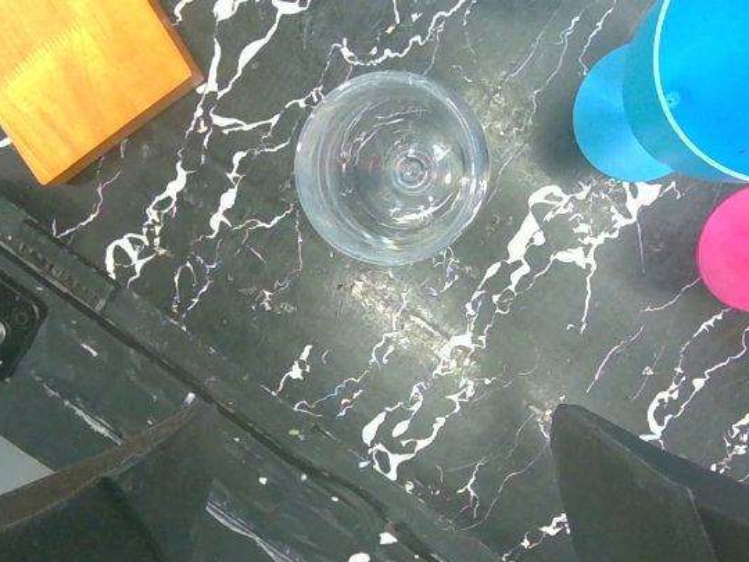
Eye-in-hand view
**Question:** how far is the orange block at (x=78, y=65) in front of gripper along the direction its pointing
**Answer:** The orange block at (x=78, y=65): 0.26 m.

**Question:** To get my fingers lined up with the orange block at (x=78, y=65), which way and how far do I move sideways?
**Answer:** Probably 0.17 m left.

